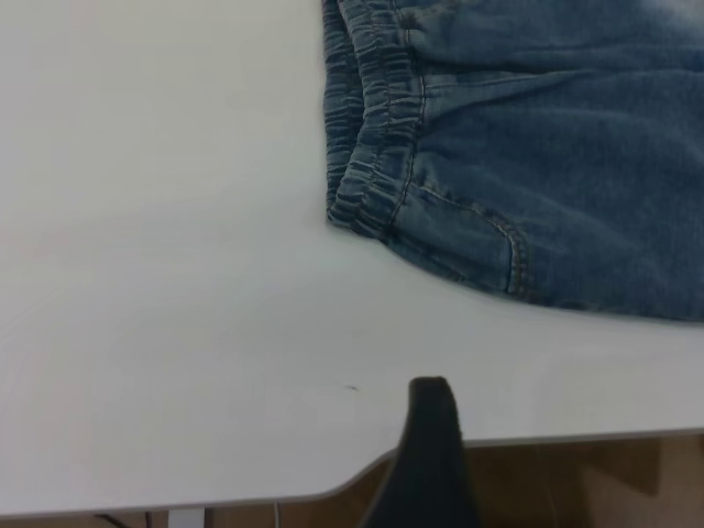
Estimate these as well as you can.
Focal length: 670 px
How far does the puckered dark-blue elastic waistband lie from the point of view of this shot? Answer in m. Just the number. If something is missing from the image, reply "n/a".
0.462
How far away from the viewer does the spot at [562, 39] sit? Answer in m. Just the number.
0.502
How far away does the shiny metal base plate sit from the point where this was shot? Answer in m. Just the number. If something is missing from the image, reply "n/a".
n/a
Tell me the distance from the camera to the spot at [645, 149]. Answer in m. Just the number.
0.477
